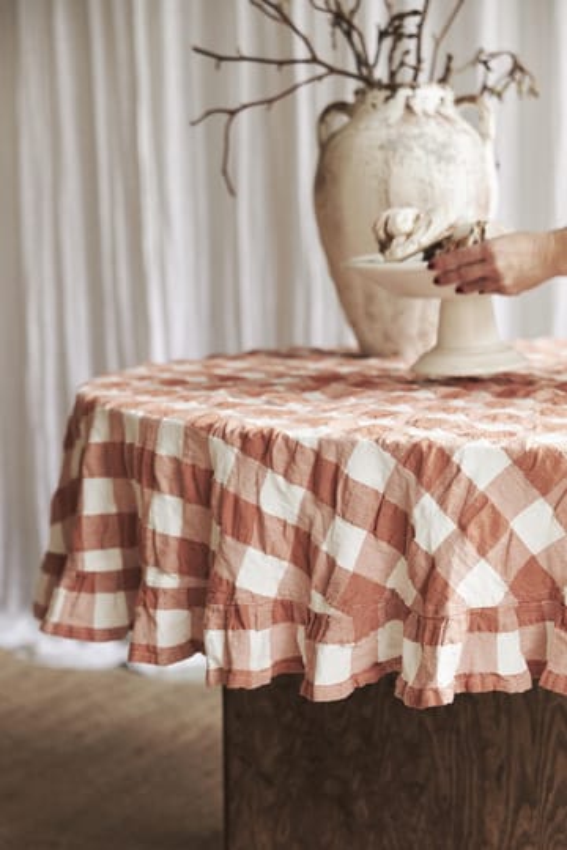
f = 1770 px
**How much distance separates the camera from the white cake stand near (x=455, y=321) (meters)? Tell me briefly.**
Its depth is about 2.4 metres.

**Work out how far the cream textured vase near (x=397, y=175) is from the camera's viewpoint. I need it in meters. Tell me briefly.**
Somewhere near 2.7 metres.

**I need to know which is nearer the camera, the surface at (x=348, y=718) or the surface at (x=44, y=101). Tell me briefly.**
The closer one is the surface at (x=348, y=718).

